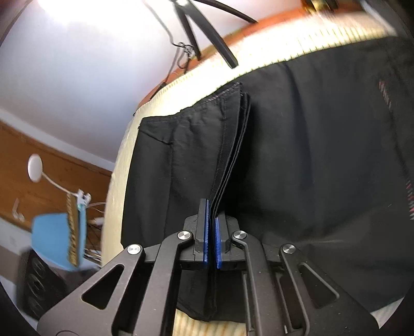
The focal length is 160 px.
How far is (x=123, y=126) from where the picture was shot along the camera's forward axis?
72.7cm

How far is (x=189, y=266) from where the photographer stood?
0.068 meters

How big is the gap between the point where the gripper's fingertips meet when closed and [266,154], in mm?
66

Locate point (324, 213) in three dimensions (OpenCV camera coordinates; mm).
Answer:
(81, 33, 85)

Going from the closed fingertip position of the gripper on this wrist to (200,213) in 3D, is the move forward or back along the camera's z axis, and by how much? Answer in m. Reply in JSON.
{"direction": "back", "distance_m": 0.027}

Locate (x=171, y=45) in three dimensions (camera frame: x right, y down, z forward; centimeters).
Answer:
(-8.7, -29.6, 30.8)

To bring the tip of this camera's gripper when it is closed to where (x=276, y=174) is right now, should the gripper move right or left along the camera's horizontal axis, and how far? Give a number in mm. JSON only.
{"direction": "right", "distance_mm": 53}

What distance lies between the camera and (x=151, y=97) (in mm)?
421

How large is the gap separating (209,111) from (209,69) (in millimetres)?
132

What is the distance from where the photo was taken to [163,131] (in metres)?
0.216

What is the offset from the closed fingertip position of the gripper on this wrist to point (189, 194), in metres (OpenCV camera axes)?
(-0.019, -0.006, 0.031)

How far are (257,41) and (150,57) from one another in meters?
0.293

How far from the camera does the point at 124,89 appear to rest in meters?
0.467

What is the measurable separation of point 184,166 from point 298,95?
0.454ft

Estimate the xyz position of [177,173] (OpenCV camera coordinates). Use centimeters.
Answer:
(-3.3, 1.0, 17.6)

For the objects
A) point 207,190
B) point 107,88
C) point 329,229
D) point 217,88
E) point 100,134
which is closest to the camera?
point 329,229

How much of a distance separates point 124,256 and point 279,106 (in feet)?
0.535

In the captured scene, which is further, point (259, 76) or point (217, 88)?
point (217, 88)

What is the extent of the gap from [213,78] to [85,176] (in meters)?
1.664

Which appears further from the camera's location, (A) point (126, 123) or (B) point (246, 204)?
(A) point (126, 123)

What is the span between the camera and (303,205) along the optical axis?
0.098m

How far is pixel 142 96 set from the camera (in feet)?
1.668

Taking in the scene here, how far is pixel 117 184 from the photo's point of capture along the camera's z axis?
38.2 centimetres

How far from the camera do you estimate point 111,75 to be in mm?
399

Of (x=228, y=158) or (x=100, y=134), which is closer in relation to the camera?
(x=228, y=158)

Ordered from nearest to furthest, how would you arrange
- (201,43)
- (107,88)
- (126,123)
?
(201,43)
(107,88)
(126,123)

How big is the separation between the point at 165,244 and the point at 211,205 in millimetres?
47
